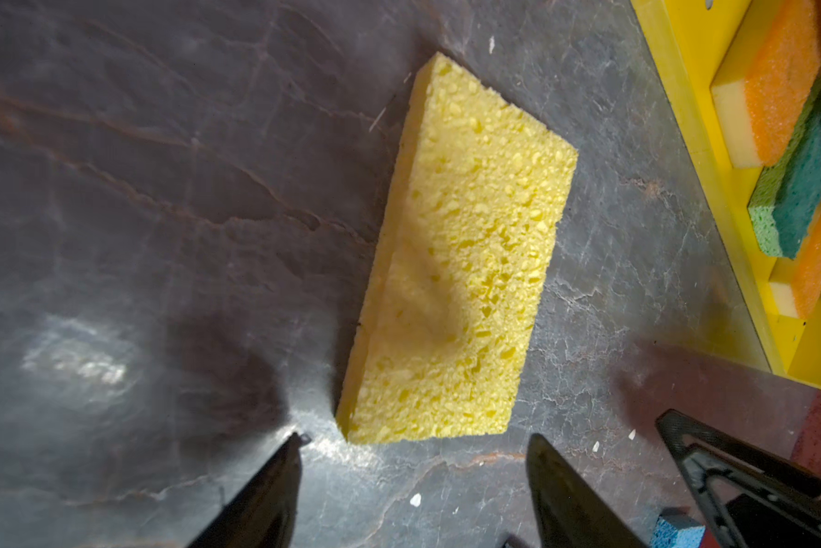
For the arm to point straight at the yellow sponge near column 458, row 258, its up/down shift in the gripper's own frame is 1.7 inches up.
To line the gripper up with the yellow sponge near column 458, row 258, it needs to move 0.7 inches to the right.
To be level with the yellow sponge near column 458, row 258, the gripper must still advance 1.6 inches.
